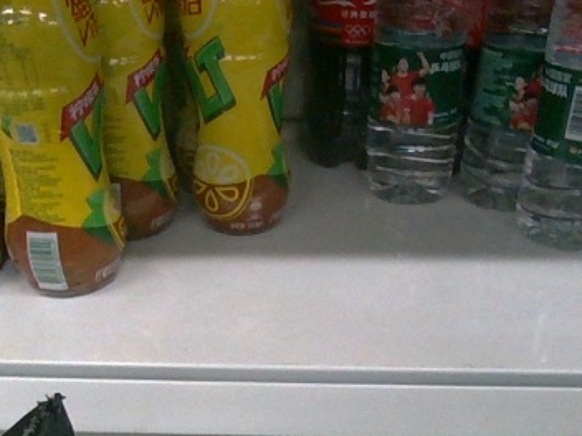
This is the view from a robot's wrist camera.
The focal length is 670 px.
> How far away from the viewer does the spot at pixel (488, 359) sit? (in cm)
33.8
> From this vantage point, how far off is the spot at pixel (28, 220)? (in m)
0.360
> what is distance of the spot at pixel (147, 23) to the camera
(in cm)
39.8
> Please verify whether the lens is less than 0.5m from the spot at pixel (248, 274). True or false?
true
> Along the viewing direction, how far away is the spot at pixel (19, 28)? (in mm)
316
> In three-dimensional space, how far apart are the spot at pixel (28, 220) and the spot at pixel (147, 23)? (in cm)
13.4
